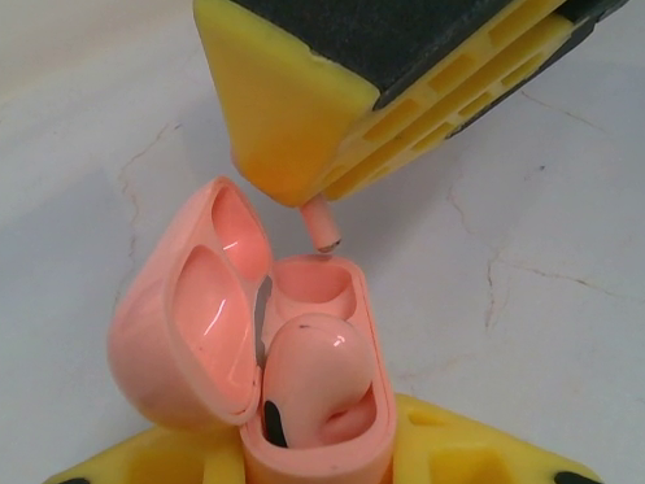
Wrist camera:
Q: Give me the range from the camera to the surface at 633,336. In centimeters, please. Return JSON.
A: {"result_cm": 18.1}
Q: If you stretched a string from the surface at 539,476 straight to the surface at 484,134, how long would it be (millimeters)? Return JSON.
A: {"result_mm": 260}
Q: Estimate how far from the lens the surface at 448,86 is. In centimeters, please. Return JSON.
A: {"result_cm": 8.0}
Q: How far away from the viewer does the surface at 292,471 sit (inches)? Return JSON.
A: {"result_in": 2.4}
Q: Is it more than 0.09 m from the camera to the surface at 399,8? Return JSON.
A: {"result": false}
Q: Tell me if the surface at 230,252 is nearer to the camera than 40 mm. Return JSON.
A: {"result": false}
